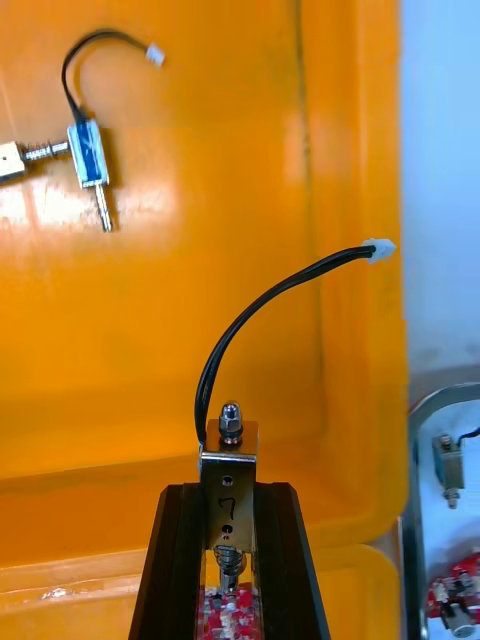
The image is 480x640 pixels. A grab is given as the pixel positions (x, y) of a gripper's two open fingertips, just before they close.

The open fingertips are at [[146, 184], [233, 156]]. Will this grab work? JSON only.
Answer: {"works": false, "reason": "misses"}

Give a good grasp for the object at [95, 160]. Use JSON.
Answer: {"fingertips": [[59, 168], [130, 157]]}

